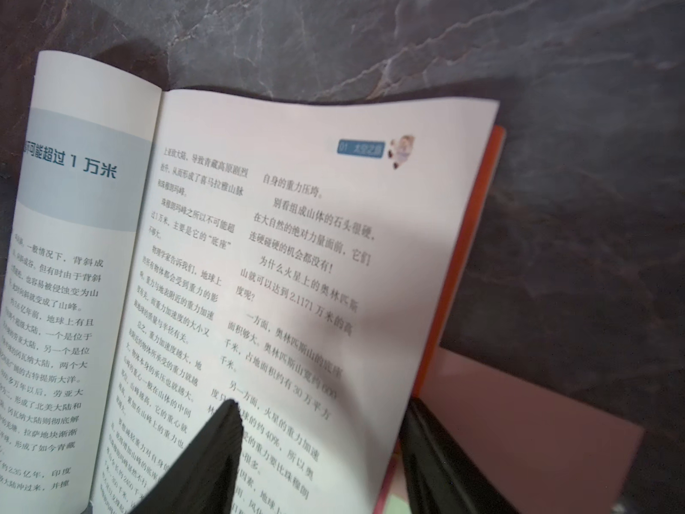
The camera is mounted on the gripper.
> What's the range from the camera to the point at column 294, row 313?
a. 6 centimetres
b. 12 centimetres
b.
> Please report the distance between the lens and the pink note seen at column 525, row 427.
a. 2 centimetres
b. 6 centimetres
c. 10 centimetres
d. 3 centimetres
c.
> what is distance of the point at column 269, row 171 to the camera
a. 25 centimetres
b. 12 centimetres
b.
> Quick sanity check: the point at column 203, row 331 more than 29 centimetres out from the camera?
a. Yes
b. No
b.
> Can you tell me whether the point at column 485, row 494 or the point at column 571, row 485 is closer to the camera?
a. the point at column 485, row 494
b. the point at column 571, row 485
a.
